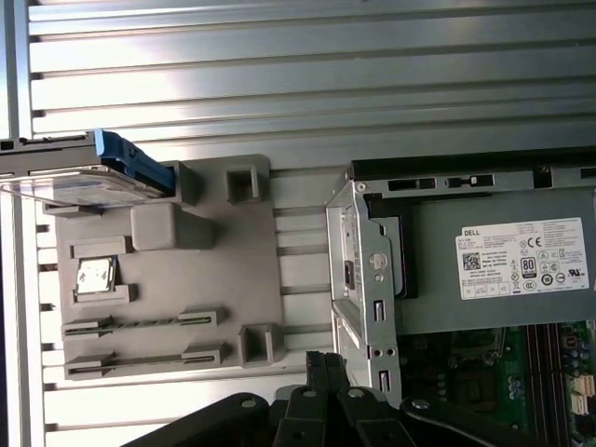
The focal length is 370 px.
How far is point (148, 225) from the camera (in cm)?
22.7
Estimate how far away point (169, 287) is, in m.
0.363
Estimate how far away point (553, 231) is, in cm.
21.7
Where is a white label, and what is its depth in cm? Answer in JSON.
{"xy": [522, 258], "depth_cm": 21.6}
